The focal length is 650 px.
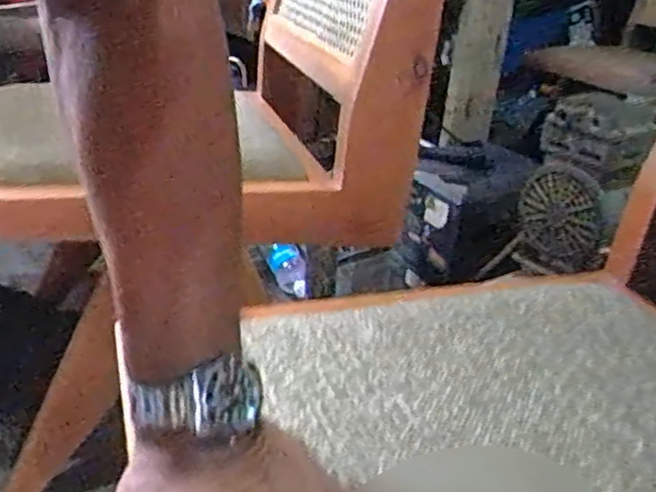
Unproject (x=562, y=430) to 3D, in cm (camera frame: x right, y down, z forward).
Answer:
(13.8, 10.9, 38.4)

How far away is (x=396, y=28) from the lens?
2.629 feet

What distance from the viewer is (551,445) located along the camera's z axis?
375mm

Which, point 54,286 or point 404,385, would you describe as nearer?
point 404,385

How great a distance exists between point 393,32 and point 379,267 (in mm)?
624

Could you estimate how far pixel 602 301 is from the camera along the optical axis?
20.78 inches

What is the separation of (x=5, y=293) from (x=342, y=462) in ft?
3.521

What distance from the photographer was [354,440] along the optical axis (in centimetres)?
36.9

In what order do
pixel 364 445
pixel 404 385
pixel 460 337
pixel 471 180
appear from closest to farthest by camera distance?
pixel 364 445, pixel 404 385, pixel 460 337, pixel 471 180

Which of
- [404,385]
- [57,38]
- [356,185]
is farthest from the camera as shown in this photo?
[356,185]

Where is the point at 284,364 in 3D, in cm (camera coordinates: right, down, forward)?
(-2.9, 7.7, 42.3)

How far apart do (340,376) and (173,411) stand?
132mm

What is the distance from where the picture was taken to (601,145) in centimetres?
80.1

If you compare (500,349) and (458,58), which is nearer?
(500,349)

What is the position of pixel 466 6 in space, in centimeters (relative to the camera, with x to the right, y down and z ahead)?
(30.7, -53.1, 144.2)

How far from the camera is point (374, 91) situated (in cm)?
87.6

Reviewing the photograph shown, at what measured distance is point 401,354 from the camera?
1.450 ft

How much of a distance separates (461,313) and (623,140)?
46.2 cm

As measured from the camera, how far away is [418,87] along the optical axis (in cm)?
78.6

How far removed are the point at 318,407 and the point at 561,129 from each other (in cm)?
60.1

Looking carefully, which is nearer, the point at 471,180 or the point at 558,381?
the point at 558,381

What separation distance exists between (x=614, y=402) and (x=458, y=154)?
0.978 metres

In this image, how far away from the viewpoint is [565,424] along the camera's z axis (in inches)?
15.39
